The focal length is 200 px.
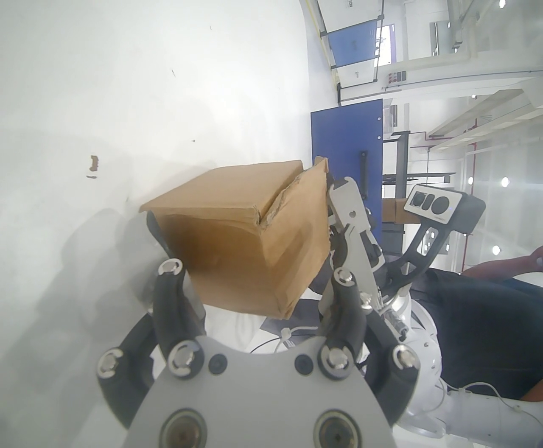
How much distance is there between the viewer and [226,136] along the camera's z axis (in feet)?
0.678

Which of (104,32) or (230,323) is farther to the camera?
(230,323)

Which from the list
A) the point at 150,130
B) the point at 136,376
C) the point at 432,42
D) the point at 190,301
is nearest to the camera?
the point at 136,376

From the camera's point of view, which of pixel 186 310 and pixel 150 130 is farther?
pixel 150 130

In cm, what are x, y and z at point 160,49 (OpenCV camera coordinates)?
(-7.3, -12.3, 13.6)

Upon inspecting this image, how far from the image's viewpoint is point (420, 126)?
5.497 m

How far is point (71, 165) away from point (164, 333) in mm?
90

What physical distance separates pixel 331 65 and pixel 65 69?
579.9 centimetres

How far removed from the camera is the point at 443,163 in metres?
5.730

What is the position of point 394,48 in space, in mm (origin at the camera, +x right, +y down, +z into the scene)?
(3064, -4112, 4429)

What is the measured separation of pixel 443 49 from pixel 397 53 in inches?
38.57

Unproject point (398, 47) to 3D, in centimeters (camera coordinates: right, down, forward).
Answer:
(315.4, -412.9, 439.7)

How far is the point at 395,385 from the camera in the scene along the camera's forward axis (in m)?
0.062

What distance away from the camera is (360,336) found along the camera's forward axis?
73mm

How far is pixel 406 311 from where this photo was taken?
0.216 metres

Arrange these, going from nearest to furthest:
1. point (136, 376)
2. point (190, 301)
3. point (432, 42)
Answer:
point (136, 376)
point (190, 301)
point (432, 42)

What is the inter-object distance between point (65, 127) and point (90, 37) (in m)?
0.053

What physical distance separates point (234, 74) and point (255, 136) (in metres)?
0.072

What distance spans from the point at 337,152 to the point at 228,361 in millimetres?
595

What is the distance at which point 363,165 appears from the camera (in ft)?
1.805

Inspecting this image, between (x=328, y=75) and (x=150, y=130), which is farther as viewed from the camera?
(x=328, y=75)

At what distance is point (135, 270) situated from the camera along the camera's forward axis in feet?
0.394

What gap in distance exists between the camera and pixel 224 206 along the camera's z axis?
9.5cm
